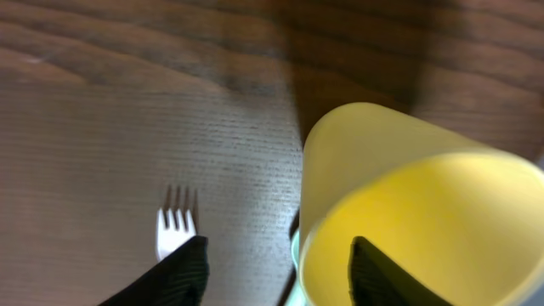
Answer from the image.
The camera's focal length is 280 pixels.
**Question:** Is the fork to your left, gripper-wise? Return a boolean.
**Answer:** True

**Question:** What's the approach distance from the fingertips to the fork in mm? Leave out the unit.
**Answer:** 67

